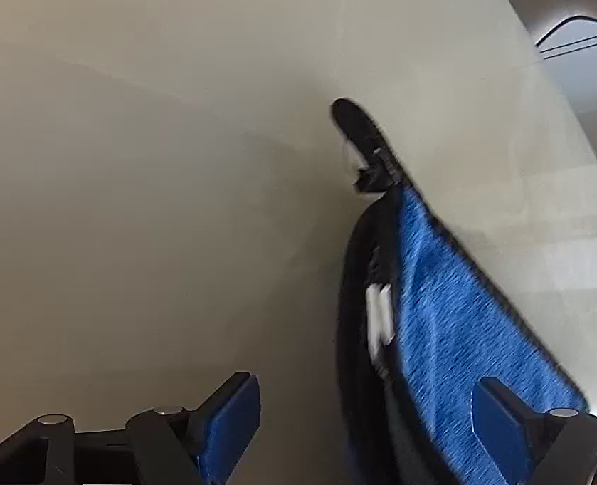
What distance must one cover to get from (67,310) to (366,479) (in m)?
0.10

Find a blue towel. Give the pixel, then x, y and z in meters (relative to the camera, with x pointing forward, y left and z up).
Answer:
(456, 337), at (0.222, -0.068, -0.041)

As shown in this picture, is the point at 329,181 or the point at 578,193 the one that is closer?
the point at 329,181

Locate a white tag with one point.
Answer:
(379, 315)

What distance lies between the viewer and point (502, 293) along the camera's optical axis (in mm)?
260

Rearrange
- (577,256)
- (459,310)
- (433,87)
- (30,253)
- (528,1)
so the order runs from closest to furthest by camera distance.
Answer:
(30,253), (459,310), (433,87), (577,256), (528,1)

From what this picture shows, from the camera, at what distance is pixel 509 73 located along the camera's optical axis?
12.07 inches

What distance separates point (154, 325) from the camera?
0.14 metres

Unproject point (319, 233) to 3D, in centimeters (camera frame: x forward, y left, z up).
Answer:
(18.7, -0.7, 0.3)

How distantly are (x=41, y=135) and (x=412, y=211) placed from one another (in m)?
0.13

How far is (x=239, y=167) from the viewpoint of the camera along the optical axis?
16.8 centimetres

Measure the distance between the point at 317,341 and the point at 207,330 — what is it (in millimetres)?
44

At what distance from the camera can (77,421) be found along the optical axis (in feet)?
0.41

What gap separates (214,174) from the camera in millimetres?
161

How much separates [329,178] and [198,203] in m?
0.06

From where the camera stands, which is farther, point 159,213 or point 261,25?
point 261,25

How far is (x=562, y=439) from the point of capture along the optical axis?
86mm

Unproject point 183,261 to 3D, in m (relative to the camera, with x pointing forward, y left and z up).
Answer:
(0.152, 0.033, -0.005)

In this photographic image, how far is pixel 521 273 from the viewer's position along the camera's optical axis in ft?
0.94
